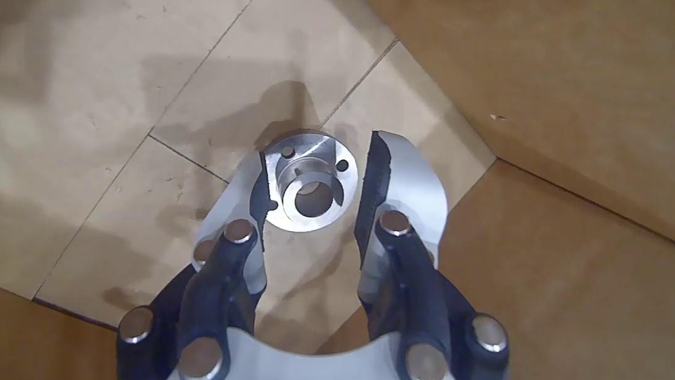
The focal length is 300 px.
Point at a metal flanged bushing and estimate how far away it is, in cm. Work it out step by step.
Location: (311, 169)
Endpoints: (310, 132), (313, 230)
Size in the image = sqrt((313 - 310)^2 + (230 - 132)^2) = 98 px
True size ≈ 5.3 cm
Distance = focal length * true size / size in the image = 300 * 5.3 / 98 = 16.2 cm
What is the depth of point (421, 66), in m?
0.158
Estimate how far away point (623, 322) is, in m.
0.109
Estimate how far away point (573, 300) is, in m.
0.126
